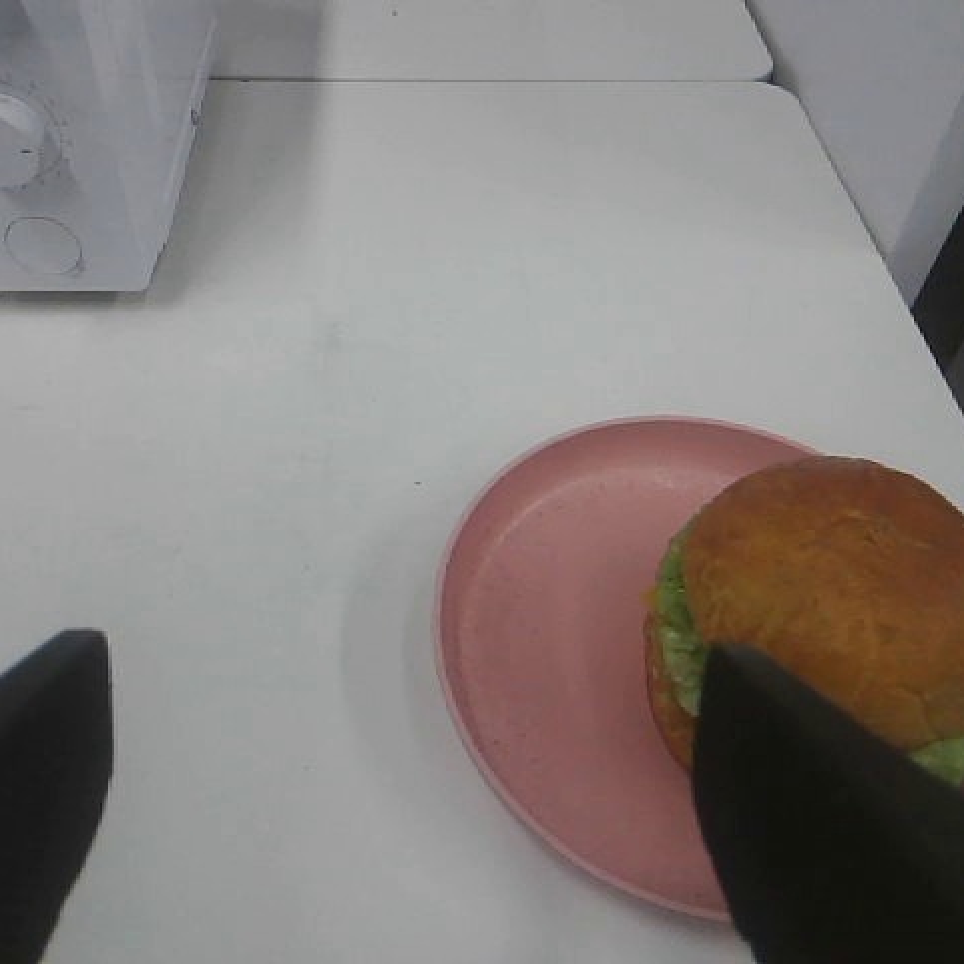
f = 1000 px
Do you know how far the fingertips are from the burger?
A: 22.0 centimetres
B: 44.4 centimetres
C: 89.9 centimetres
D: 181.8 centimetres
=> A
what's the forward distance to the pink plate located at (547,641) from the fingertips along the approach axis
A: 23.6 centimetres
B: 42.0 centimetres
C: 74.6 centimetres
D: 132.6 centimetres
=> A
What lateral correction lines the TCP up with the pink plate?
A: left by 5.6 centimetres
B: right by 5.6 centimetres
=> B
